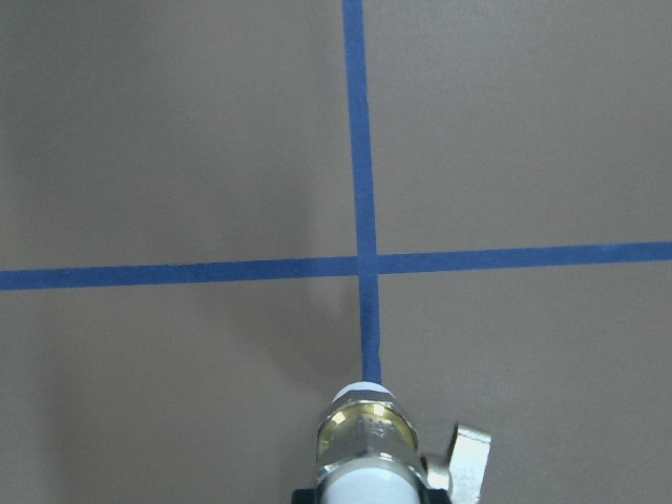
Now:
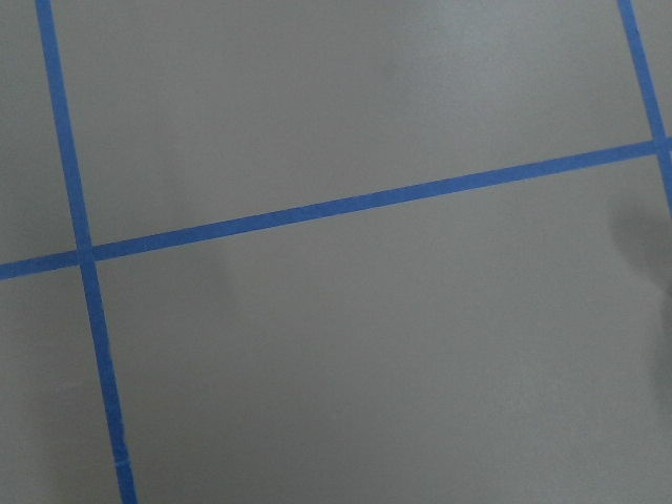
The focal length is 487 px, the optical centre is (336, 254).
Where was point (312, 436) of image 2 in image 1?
out of view
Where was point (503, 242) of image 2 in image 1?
[129, 362]
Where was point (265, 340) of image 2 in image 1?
out of view
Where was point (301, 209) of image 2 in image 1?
out of view
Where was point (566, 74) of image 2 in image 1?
[252, 147]
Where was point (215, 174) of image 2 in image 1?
out of view
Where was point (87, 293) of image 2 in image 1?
out of view
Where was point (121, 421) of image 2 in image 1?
out of view
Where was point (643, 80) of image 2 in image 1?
[360, 171]
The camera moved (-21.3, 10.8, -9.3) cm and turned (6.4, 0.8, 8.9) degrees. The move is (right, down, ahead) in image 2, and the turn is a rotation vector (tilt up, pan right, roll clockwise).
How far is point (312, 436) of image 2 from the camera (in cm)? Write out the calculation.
Match in image 1: out of view, so can't triangulate
Estimated depth ≈ 32.5 cm
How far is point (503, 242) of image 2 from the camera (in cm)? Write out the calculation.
Match in image 1: (129, 362)
Lens distortion: small
Corrected for the turn = (129, 362) rotated by (-6.4, -0.8, -8.9) degrees = (138, 454)
Shift in x = 138 - 503 = -365 px
Pixels from centre = 138 - 336 = -198 px
Depth = (focal length * move right - pixels from centre * move ahead) / shift = (487 * (-21.3) - (-198) * (-9.3)) / (-365) = (-10373.1 - 1841.4) / (-365) = -12214.5 / (-365) = 33.5 cm
